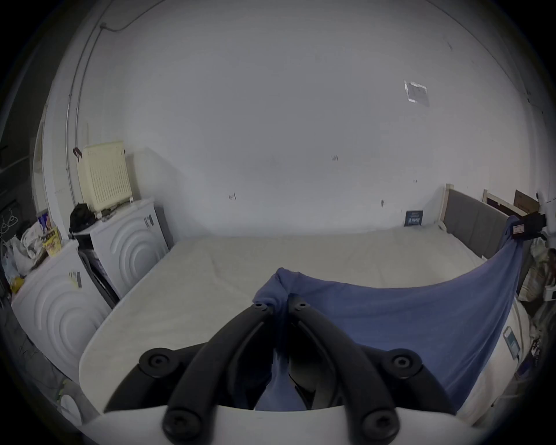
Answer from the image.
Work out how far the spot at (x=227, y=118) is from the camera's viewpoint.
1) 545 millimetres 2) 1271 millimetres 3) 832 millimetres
3)
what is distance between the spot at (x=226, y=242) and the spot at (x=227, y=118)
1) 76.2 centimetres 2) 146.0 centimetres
1)
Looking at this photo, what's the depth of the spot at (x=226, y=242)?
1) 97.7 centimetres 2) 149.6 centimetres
1)
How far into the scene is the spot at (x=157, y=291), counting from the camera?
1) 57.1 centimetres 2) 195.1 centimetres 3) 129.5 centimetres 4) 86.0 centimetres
1)
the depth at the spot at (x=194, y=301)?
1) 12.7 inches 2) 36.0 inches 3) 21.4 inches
3)
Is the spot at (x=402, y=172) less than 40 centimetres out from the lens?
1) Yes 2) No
2)
